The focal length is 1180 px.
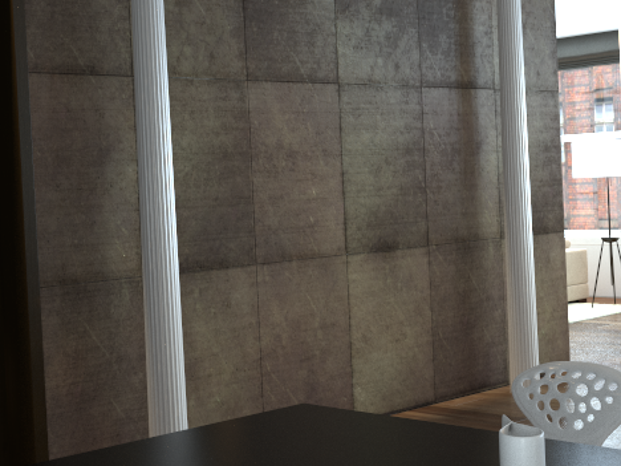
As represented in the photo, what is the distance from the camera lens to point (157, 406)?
18.4ft

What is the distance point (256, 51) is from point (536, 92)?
266cm

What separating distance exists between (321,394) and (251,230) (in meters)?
1.09

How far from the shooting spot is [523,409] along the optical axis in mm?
3742

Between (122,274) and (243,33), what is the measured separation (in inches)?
59.6

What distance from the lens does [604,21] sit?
41.2 ft

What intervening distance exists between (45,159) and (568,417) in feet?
9.49

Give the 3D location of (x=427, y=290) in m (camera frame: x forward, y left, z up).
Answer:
(7.45, -0.74, -0.36)

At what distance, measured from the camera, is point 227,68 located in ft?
20.6

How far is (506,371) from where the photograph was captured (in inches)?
316

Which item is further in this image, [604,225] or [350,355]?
[604,225]

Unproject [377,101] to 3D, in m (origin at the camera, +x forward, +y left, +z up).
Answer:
(7.12, -0.40, 0.80)

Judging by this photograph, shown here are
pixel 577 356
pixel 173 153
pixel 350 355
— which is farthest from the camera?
pixel 577 356

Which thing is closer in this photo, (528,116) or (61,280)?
(61,280)

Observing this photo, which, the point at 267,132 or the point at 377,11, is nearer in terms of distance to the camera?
the point at 267,132

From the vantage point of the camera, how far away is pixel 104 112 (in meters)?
5.71

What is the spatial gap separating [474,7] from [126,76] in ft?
9.56

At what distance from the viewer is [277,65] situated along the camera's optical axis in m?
6.54

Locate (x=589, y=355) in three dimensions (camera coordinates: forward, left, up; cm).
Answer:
(923, -216, -94)

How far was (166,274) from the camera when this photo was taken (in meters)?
5.60

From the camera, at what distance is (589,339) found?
10.1 metres

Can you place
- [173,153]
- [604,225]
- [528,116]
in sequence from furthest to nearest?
[604,225] → [528,116] → [173,153]

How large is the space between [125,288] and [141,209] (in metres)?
0.44
